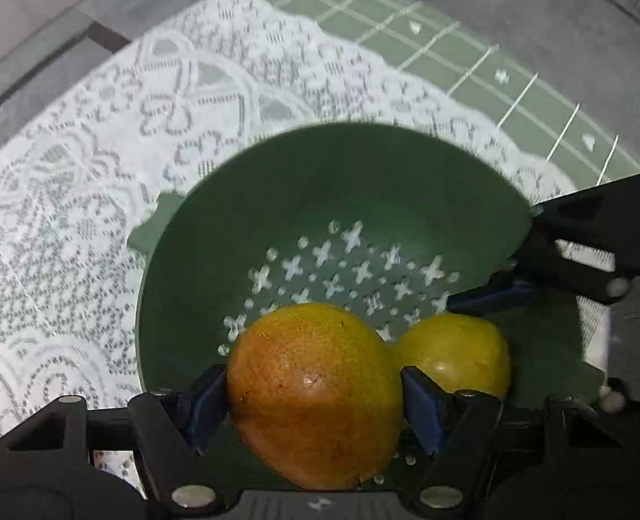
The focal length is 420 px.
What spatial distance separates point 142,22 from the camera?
98.4 centimetres

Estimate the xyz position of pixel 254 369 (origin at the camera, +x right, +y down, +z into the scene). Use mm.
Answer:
(-20, 33, 123)

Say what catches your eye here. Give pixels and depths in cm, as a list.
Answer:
- orange-yellow round mango (316, 394): 11.5 cm

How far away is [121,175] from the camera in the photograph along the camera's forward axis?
284 millimetres

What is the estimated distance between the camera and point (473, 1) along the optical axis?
1085 millimetres

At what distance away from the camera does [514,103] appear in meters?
0.329

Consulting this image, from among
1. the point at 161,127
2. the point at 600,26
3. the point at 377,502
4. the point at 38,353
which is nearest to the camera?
the point at 377,502

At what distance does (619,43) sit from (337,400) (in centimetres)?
171.0

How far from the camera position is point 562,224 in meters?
0.158

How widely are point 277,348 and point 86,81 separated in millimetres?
347

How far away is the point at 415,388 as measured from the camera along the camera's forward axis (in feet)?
0.391

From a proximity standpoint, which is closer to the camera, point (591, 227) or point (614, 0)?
point (591, 227)

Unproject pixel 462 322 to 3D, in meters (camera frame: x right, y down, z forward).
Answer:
(0.069, 0.030, 0.195)

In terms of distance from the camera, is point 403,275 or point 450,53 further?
point 450,53

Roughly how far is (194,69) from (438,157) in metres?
0.236

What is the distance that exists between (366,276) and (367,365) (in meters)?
0.137

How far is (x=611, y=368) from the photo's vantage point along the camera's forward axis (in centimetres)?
10.8

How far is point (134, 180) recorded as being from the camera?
28.3cm
